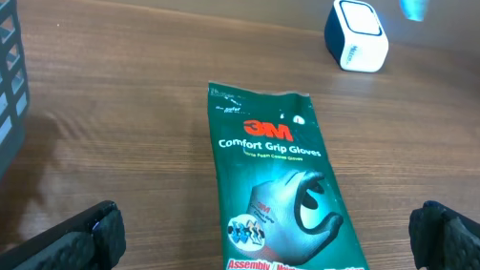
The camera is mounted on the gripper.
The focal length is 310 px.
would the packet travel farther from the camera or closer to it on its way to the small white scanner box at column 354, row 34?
farther
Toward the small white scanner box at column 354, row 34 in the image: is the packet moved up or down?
up
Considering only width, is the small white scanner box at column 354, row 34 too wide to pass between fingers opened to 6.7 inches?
nope
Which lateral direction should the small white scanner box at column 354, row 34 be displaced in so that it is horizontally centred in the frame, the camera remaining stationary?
left
